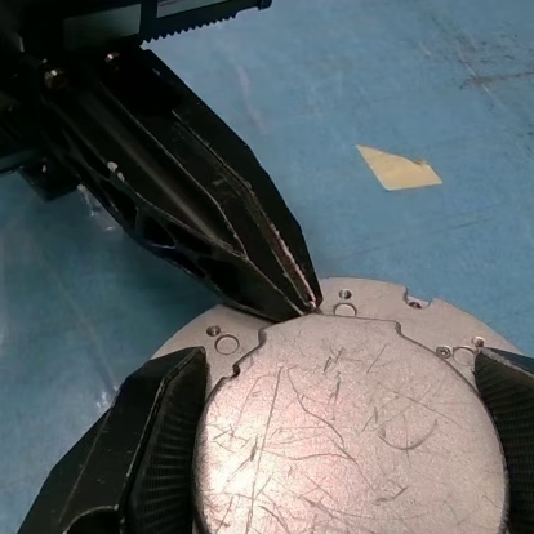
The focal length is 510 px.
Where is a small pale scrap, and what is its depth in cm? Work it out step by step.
Location: (397, 173)
Edges: (369, 166), (441, 184)
Size in pixels = sqrt((441 - 369)**2 + (184 - 166)**2) = 74 px
Physical size ~ 2.7 cm
Depth = focal length * physical size / size in pixels = 510 * 2.7 / 74 = 18.6 cm
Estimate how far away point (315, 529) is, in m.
0.076
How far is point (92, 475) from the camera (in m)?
0.063
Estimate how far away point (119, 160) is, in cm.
10.4
